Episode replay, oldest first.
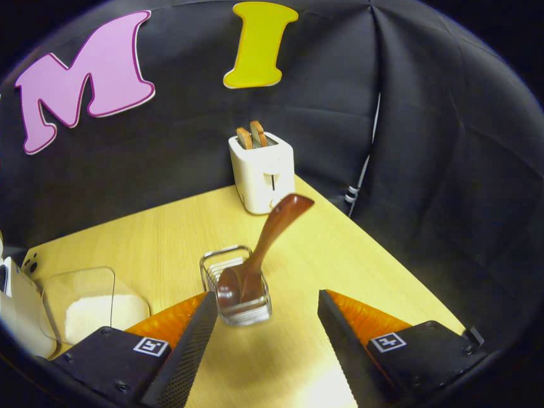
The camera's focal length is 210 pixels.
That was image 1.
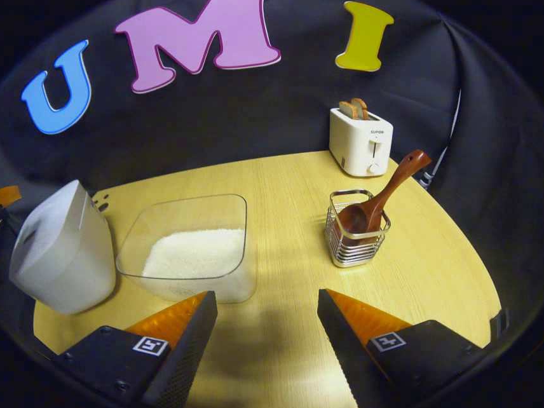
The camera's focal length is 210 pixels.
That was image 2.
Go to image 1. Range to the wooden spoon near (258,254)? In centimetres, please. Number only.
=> 19.7
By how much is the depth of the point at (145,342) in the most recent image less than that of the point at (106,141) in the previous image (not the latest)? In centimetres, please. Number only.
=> 26.8
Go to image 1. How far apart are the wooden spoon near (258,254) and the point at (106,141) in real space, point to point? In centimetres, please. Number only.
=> 43.7
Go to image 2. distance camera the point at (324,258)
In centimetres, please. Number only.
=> 33.4
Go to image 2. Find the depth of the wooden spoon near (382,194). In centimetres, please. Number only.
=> 24.8
